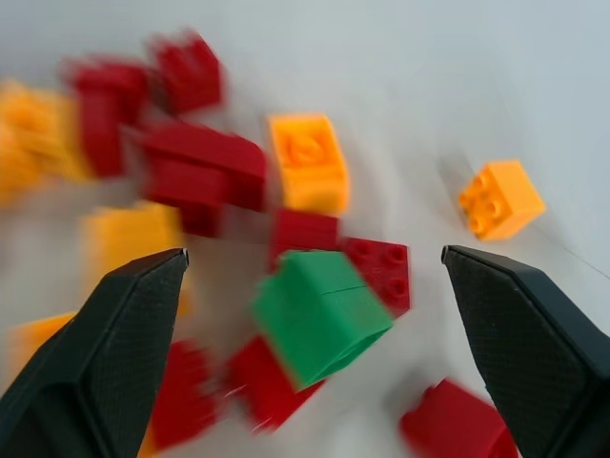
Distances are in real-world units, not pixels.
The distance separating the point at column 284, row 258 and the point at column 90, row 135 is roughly ten centimetres.
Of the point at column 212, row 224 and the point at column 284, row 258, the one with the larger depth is the point at column 212, row 224.
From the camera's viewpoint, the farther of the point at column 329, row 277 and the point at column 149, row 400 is the point at column 329, row 277.
